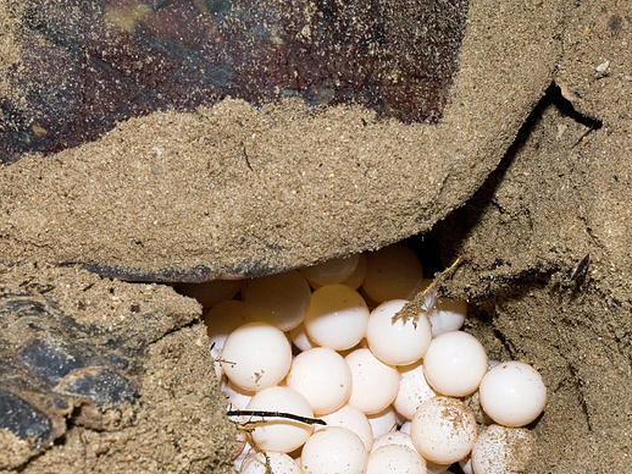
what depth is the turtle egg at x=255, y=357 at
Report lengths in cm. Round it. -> 66 centimeters
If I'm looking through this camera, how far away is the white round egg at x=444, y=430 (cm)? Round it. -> 67 centimeters
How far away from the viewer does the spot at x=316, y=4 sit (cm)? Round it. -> 56 centimeters
